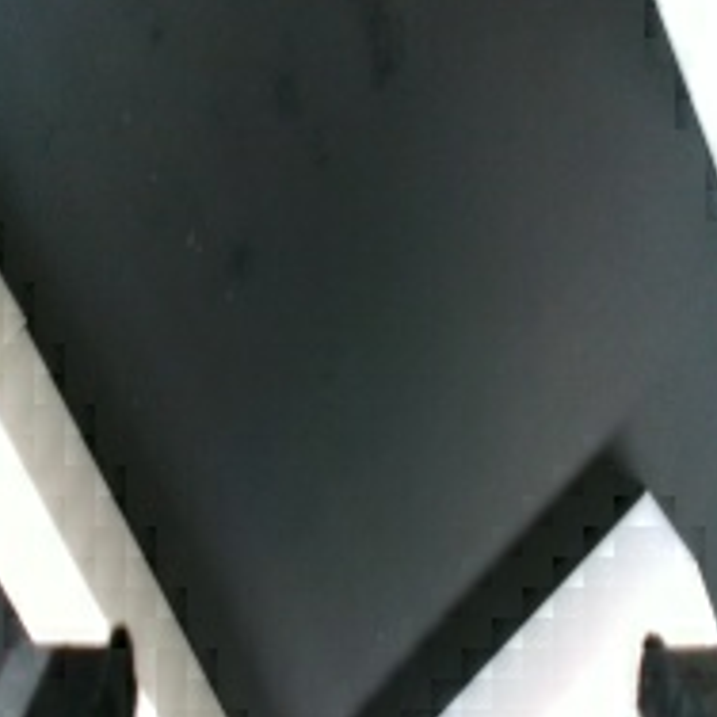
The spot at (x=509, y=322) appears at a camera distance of 20 centimetres.
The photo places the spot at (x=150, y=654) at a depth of 19 centimetres.
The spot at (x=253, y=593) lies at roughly 21 centimetres from the camera.
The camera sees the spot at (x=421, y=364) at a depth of 20 centimetres.
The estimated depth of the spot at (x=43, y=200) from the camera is 19 centimetres.
